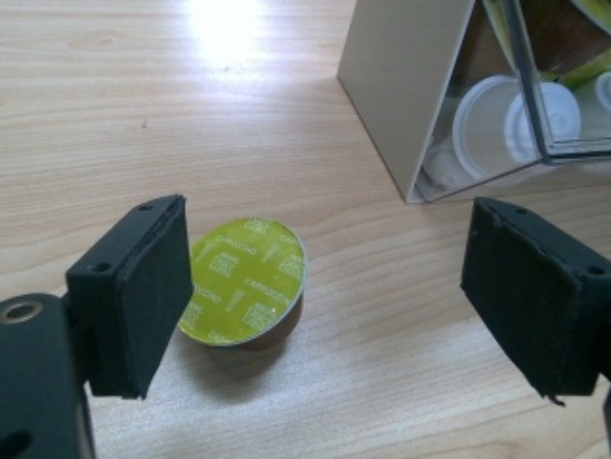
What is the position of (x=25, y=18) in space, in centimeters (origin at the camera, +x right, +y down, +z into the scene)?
(-19.1, -14.4, 27.9)

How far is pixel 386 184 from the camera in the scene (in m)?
0.245

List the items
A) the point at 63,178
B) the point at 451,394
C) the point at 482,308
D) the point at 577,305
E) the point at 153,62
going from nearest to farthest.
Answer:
the point at 577,305 → the point at 482,308 → the point at 451,394 → the point at 63,178 → the point at 153,62

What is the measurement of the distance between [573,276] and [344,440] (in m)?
0.115

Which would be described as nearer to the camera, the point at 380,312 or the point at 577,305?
the point at 577,305

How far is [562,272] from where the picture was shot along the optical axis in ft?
0.245

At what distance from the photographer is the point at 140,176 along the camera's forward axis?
0.704ft

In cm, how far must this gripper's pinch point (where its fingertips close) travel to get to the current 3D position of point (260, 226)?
6.0

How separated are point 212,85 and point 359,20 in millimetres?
103

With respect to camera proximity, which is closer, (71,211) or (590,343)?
(590,343)

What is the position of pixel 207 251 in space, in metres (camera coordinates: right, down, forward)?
(-0.038, 0.008, 0.159)

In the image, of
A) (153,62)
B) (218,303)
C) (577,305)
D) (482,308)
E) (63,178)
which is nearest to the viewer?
(577,305)

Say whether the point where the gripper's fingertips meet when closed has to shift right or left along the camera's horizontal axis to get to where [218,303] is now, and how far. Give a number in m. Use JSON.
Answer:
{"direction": "left", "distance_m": 0.034}

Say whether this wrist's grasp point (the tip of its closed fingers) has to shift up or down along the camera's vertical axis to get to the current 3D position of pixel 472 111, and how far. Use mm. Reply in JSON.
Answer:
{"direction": "up", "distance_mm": 50}

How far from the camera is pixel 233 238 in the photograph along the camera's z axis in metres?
0.161

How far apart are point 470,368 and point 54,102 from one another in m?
0.261

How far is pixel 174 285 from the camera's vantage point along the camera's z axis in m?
0.098

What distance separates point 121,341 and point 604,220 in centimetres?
29.1

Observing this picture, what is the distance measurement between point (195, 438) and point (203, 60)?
9.42 inches

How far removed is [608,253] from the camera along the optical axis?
0.798 feet

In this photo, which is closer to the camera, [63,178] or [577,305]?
[577,305]

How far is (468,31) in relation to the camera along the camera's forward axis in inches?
7.04

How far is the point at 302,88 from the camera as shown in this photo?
0.286 m

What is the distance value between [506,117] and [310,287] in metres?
0.114

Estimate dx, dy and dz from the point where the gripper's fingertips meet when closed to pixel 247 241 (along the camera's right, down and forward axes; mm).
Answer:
(-26, 9, 52)

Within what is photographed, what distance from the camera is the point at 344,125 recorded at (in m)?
0.270

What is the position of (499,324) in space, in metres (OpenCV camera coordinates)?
(0.045, 0.022, 0.096)
